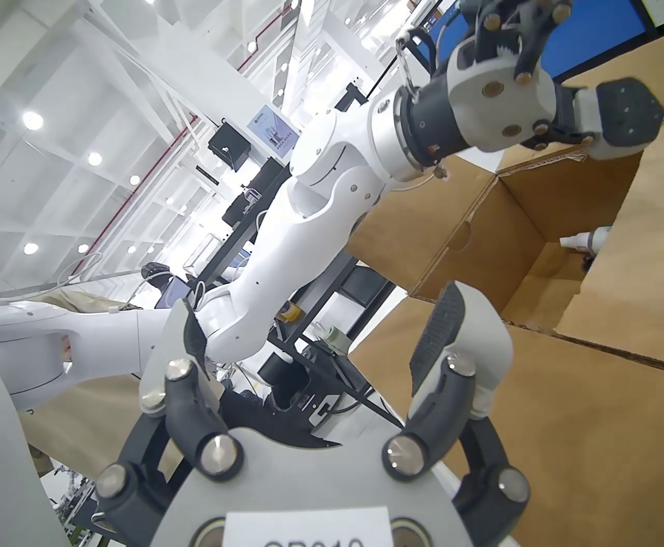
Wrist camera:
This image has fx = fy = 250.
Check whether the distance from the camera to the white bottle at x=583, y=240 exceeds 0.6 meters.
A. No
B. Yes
A
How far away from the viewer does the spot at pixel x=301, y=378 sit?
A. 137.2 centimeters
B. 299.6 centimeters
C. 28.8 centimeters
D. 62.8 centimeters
A
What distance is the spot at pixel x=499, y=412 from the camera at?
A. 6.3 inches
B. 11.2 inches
A
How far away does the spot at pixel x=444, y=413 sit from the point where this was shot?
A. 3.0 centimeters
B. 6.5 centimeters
B
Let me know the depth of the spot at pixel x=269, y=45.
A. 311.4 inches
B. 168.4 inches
B
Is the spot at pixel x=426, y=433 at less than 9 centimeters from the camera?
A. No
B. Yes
B
